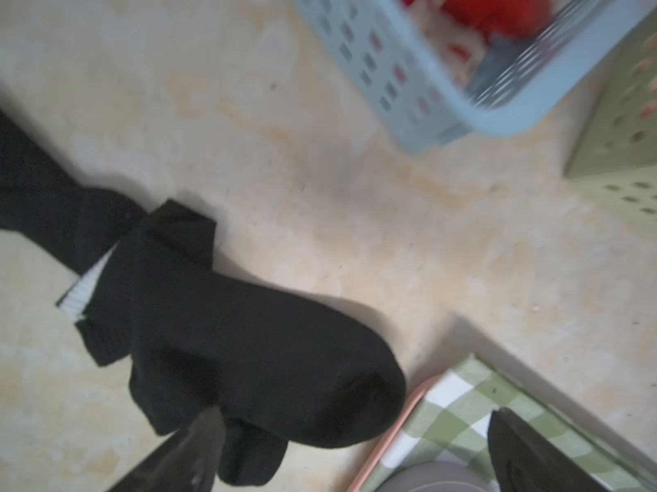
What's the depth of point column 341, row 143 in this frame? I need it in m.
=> approx. 0.167 metres
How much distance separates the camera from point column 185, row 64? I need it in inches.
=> approx. 6.4 inches
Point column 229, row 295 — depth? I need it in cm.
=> approx. 16.5 centimetres
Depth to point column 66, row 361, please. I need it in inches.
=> approx. 6.5 inches
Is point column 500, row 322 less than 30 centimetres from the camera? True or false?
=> true
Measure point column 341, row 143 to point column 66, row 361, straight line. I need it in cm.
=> approx. 19.7 centimetres
